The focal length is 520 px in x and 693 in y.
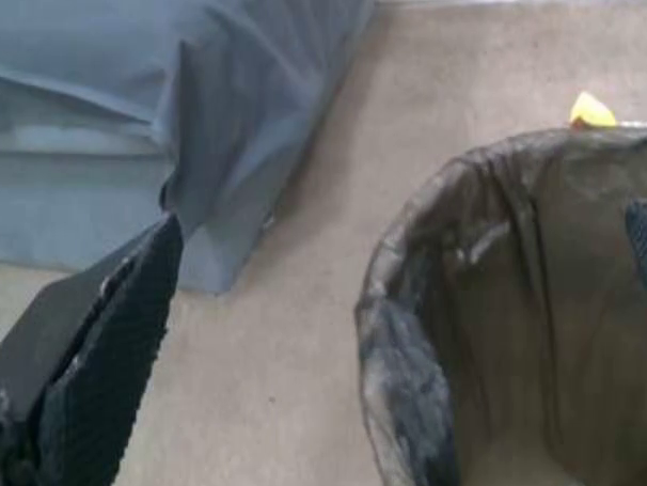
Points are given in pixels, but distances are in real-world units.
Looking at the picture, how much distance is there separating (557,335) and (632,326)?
4.9 cm

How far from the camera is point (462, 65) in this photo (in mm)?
993

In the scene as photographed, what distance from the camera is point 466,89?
0.93 meters

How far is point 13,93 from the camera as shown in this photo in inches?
23.05

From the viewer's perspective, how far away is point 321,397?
0.58 meters

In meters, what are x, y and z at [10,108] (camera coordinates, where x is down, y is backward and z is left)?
(-0.113, -0.601, 0.349)

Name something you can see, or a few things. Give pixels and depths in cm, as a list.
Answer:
- bin (407,390): 22.4 cm

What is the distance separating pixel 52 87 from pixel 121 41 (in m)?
0.08

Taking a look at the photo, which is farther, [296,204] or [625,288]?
[296,204]

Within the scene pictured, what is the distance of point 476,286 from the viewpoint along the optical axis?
1.142ft

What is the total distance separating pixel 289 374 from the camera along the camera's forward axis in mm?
609

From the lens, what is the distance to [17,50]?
56.5 cm

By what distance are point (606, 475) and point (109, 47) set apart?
540 mm

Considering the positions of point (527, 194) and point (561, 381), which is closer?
point (527, 194)

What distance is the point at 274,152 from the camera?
0.63m

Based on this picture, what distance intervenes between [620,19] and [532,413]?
2.745 feet

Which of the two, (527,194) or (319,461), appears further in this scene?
(319,461)

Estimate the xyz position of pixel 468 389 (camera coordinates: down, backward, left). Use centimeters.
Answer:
(8.1, -38.5, -10.7)
